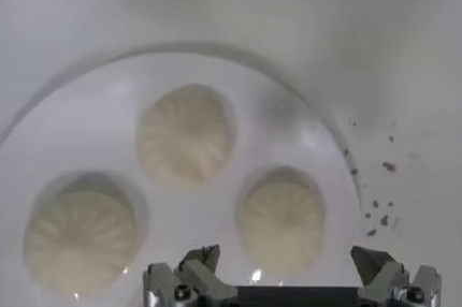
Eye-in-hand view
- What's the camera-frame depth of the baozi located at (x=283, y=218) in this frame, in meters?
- It's 0.335 metres away.
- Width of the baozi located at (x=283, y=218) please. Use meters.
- About 0.087 metres.
